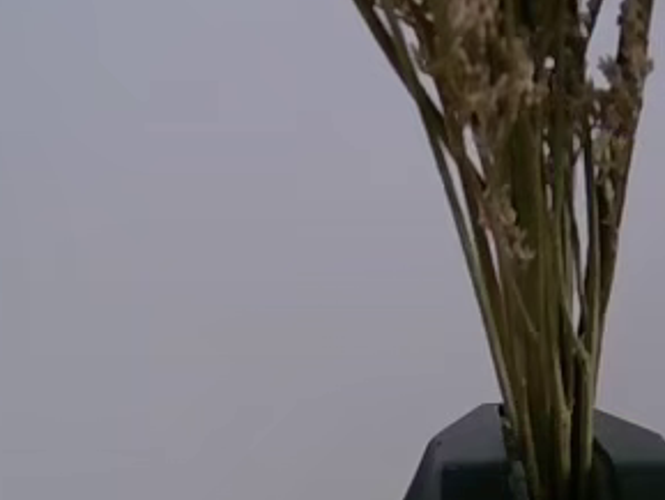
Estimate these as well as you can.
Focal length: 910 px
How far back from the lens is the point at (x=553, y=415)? Around 78 millimetres.
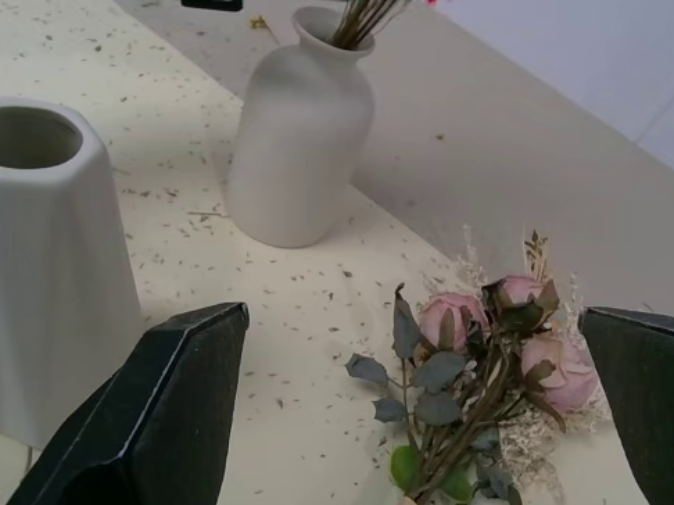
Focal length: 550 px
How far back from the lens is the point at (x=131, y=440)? Around 61 millimetres.
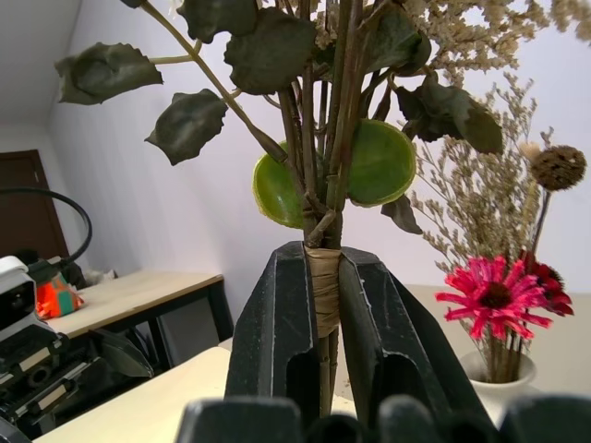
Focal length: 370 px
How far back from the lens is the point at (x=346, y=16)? Around 90 millimetres.
